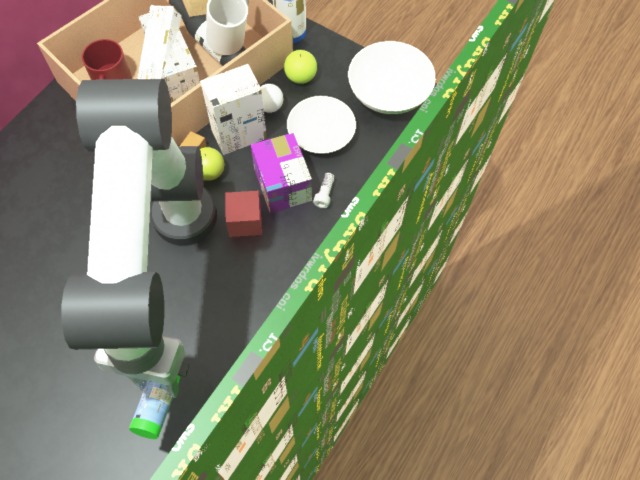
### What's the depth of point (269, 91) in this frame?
1.4 meters

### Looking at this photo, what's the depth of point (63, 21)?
1.7 meters

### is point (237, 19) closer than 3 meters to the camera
Yes

